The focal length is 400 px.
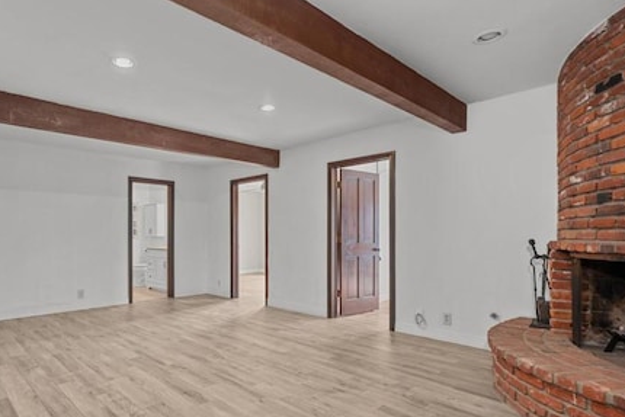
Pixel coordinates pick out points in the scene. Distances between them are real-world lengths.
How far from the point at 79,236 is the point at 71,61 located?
11.2 ft

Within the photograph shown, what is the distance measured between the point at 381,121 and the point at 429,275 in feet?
5.78

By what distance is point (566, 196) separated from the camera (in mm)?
3183

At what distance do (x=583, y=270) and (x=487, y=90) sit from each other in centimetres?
172

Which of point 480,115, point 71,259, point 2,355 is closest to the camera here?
point 2,355

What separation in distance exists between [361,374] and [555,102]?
2.78 meters

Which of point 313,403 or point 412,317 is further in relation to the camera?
point 412,317

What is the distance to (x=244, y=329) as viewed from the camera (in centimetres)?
449

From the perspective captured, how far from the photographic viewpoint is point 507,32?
9.19ft

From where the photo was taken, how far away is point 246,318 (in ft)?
16.6

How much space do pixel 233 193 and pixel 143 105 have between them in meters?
3.18

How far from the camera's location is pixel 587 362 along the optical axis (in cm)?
251

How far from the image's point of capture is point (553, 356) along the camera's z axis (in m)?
2.59

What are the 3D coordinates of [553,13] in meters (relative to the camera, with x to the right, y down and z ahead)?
(1.34, -1.10, 2.62)

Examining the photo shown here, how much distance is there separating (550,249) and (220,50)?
2.78 m

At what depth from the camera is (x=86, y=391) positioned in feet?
8.23

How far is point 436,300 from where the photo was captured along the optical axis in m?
4.36

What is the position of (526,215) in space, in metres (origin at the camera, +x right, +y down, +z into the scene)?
(1.87, 0.09, 3.90)

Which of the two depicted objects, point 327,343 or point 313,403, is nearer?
point 313,403

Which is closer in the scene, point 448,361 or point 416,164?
point 448,361

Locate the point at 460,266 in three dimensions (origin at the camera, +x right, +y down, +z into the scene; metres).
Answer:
(1.44, 0.60, 4.24)

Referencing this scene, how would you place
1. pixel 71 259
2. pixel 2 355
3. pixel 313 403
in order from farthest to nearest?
pixel 71 259 → pixel 2 355 → pixel 313 403

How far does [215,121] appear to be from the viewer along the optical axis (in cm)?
433
